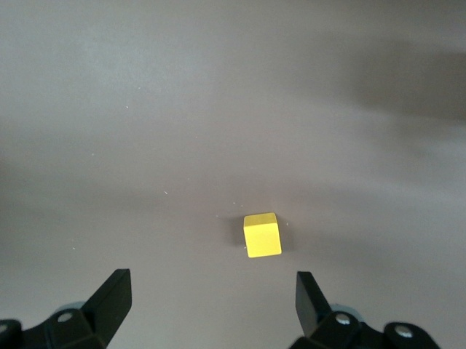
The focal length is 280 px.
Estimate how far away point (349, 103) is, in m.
0.408
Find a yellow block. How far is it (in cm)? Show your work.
Position in the image: (261, 227)
Edge pixels: (259, 214), (264, 255)
Apparent size = √((264 - 259)² + (255 - 214)²) = 41 px
Actual size ≈ 6.2 cm
Distance = focal length · actual size / apparent size = 280 · 6.2 / 41 = 42.3 cm
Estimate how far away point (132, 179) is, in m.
0.450
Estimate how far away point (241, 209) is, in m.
0.449
